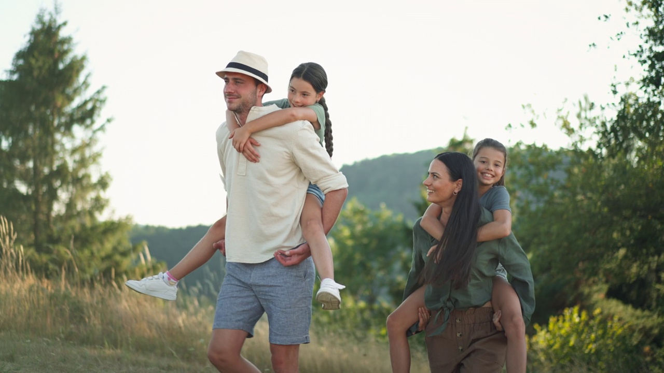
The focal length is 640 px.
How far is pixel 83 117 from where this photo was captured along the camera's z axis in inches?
1108

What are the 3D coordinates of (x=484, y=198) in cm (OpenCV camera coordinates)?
(94, 8, 399)

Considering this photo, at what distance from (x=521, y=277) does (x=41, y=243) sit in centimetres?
2512

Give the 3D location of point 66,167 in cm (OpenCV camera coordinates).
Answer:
(-1114, -82, 2702)

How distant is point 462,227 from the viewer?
11.9 ft

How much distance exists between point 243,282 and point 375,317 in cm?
3283

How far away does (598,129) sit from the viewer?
42.4ft

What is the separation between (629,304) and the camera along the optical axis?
14891 millimetres

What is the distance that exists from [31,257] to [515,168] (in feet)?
50.3

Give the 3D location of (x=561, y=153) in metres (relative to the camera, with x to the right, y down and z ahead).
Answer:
(5.51, -0.81, 15.52)

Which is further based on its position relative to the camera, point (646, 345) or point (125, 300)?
point (646, 345)

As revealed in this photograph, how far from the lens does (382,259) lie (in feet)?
159

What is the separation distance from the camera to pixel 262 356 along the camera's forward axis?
634 centimetres

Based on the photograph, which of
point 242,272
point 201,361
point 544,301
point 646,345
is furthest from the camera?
point 544,301

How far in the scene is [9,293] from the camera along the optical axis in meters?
6.43

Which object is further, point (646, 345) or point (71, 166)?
point (71, 166)

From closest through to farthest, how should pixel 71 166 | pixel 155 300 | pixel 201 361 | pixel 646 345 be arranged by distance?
pixel 201 361, pixel 155 300, pixel 646 345, pixel 71 166

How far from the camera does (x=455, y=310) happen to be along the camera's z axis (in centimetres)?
379

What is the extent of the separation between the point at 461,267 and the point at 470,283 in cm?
17

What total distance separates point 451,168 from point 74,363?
135 inches

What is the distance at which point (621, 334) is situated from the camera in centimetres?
1318

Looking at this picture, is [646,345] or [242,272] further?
[646,345]

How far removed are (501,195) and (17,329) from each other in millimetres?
4781
